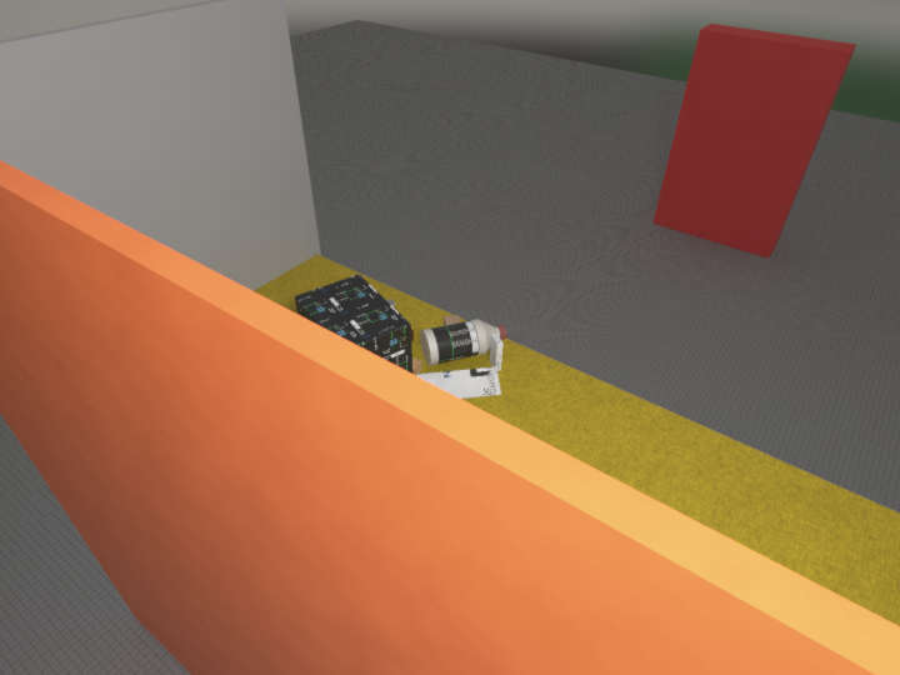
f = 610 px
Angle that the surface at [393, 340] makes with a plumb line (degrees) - 0 degrees
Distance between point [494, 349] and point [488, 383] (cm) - 7 cm
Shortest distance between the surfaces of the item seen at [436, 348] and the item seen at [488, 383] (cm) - 3 cm
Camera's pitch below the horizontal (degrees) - 39 degrees
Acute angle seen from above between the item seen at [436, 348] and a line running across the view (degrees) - 18 degrees
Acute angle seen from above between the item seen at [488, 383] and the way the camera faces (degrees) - 81 degrees
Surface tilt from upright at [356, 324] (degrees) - 90 degrees
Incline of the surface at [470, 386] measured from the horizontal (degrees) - 28 degrees
